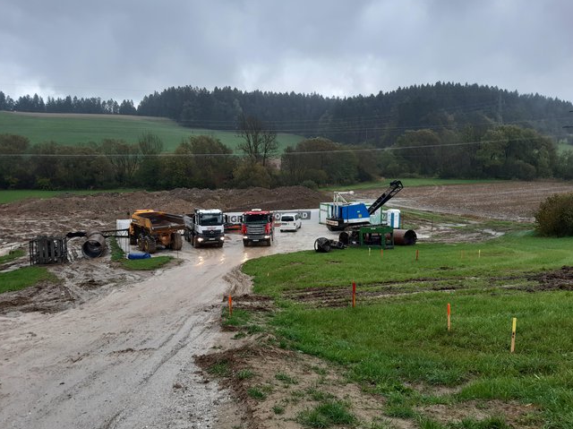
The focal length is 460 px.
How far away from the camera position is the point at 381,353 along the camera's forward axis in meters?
10.9

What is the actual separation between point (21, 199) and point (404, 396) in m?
80.8

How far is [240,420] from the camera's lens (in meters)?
7.96

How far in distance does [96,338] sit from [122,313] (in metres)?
3.56

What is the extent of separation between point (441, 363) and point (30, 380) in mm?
9732

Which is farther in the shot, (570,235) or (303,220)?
(303,220)

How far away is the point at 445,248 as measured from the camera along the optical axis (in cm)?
3321

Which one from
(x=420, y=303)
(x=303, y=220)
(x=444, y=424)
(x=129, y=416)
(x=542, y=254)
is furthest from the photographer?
(x=303, y=220)

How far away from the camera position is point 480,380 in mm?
8883

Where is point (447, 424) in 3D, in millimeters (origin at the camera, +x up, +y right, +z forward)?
(-3251, 2482, 7081)

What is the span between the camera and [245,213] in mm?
38237

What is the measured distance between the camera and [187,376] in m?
10.7

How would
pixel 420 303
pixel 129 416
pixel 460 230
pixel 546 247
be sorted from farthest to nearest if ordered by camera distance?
pixel 460 230 > pixel 546 247 > pixel 420 303 > pixel 129 416

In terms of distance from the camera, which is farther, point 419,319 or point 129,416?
point 419,319

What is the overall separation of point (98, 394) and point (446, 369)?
7.52m

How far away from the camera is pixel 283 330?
13494 millimetres

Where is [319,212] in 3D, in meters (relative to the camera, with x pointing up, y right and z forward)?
(0.21, 4.01, 56.08)

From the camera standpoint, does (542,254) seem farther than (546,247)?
No

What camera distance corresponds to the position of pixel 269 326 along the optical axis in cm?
1440

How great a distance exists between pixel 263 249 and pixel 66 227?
27.1m

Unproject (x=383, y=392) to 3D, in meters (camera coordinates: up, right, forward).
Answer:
(-3.42, 1.86, 8.78)

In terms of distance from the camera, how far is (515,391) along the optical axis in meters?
8.03

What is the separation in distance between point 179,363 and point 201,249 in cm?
2598
